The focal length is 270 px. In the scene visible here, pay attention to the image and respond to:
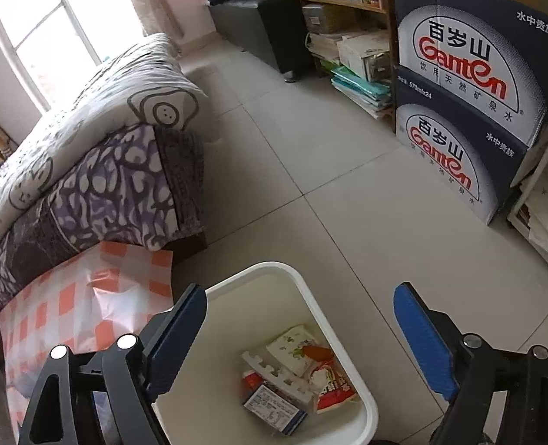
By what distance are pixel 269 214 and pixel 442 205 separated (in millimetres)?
432

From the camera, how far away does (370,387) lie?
40.0 cm

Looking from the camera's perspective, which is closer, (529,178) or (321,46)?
(529,178)

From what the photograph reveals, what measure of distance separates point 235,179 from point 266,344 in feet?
1.633

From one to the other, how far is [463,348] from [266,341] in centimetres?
43.9

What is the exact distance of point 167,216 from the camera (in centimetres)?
46.9

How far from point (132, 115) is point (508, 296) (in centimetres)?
83.9

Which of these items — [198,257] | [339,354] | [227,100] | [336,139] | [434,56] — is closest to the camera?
[339,354]

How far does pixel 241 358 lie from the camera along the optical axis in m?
0.454

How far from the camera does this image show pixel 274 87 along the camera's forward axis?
41.91 inches

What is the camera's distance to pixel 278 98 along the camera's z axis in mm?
990

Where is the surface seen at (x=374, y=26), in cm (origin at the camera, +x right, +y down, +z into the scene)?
(33.2, -68.9, 70.5)

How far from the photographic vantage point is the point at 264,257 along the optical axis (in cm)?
61.8

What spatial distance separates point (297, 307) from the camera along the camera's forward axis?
0.378 meters

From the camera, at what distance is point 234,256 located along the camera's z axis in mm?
645

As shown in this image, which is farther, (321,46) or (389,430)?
(321,46)

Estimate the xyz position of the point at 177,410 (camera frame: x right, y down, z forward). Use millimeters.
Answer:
(-127, 232, 257)
